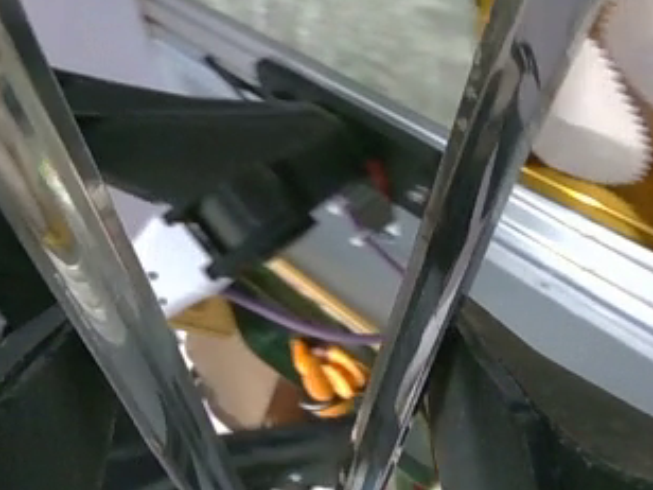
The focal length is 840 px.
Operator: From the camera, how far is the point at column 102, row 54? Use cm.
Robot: 79.6 centimeters
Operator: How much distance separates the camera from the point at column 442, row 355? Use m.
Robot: 0.126 meters
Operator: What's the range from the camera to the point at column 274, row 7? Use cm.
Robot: 60.9 centimeters
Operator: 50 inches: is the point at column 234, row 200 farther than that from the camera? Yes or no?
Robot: no
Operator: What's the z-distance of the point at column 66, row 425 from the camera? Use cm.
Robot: 11.1 centimeters
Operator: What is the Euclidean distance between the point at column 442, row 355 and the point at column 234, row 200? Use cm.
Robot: 42.6 centimeters
